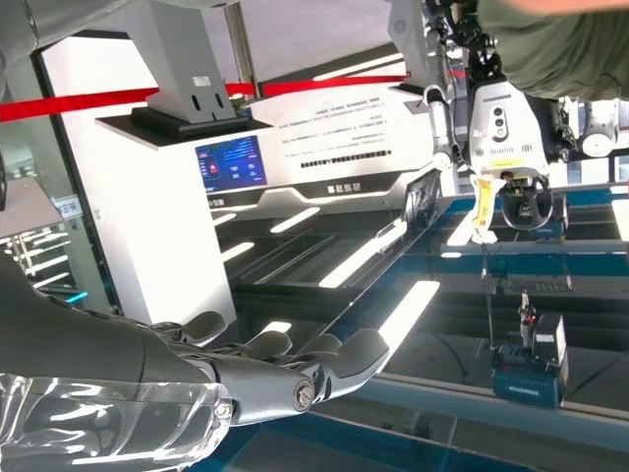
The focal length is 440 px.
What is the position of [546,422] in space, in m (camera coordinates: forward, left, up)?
(2.211, -1.118, -0.901)

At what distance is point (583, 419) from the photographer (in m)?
2.15

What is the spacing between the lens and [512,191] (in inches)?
77.97

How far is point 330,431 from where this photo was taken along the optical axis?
2401 mm

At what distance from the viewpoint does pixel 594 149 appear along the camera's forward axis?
1725mm

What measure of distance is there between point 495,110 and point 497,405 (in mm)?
1462

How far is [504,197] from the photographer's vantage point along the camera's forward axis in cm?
202.6

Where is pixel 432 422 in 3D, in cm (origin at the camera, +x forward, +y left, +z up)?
(237.6, -62.1, -98.6)

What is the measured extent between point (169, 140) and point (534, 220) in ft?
5.27

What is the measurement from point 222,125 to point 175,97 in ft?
0.56

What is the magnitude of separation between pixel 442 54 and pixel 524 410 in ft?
5.69

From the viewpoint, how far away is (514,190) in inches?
77.57

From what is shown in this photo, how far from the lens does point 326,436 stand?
2.42 m

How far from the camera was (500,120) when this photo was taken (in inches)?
68.95

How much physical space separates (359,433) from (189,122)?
1838mm

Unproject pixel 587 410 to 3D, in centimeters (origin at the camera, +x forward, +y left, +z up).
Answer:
(217.9, -128.5, -82.7)

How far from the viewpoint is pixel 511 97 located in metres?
1.70
